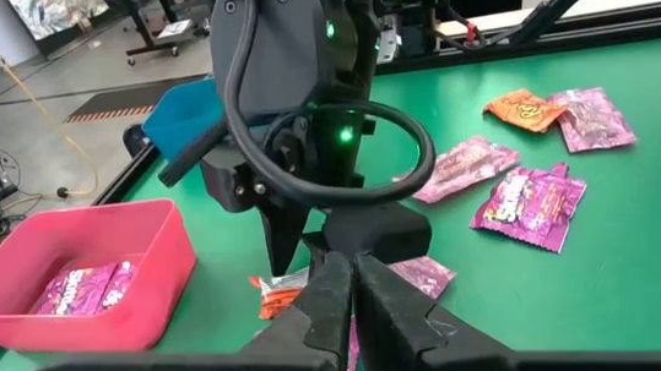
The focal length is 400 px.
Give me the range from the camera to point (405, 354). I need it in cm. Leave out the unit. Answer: 6.2
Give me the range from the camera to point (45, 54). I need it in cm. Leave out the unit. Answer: 514.4
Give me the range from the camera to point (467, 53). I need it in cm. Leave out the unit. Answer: 56.3
